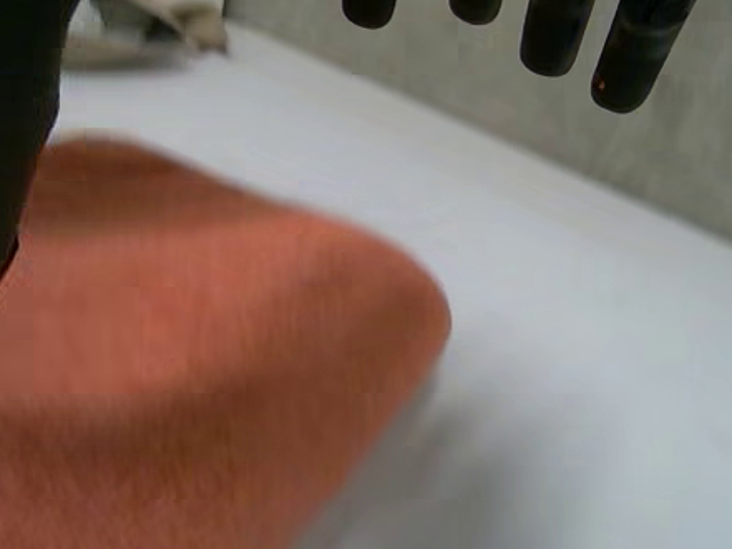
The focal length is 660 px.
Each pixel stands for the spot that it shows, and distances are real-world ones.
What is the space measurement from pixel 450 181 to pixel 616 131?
0.218 meters

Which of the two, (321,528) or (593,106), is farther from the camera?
(593,106)

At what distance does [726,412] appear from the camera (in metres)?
0.323

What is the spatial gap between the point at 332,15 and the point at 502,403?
2.155 feet

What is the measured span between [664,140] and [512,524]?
497mm

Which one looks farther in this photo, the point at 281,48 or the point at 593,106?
the point at 281,48

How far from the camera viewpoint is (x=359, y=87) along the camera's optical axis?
0.751 m

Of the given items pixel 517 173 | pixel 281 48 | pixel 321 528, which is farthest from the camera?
pixel 281 48

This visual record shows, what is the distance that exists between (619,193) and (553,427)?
43.5 cm

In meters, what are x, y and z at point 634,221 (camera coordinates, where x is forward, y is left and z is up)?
(0.575, -0.234, 0.047)

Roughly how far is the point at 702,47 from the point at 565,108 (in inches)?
5.22

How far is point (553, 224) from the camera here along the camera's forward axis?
49.9 cm

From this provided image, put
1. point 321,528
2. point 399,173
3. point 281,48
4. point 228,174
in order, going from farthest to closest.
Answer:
point 281,48, point 399,173, point 228,174, point 321,528

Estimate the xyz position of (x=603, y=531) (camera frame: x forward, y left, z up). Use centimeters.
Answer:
(23.0, -8.2, -8.9)

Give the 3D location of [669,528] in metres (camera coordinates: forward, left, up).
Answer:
(0.241, -0.110, -0.092)

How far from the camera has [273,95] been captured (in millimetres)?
606

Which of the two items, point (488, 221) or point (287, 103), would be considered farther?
point (287, 103)

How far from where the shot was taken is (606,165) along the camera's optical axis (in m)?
0.649

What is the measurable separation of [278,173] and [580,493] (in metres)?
0.283

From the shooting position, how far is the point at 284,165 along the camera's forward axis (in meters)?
0.457

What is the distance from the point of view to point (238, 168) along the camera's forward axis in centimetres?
43.0

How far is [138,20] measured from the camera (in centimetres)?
57.7

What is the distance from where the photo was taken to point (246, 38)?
82.6 cm
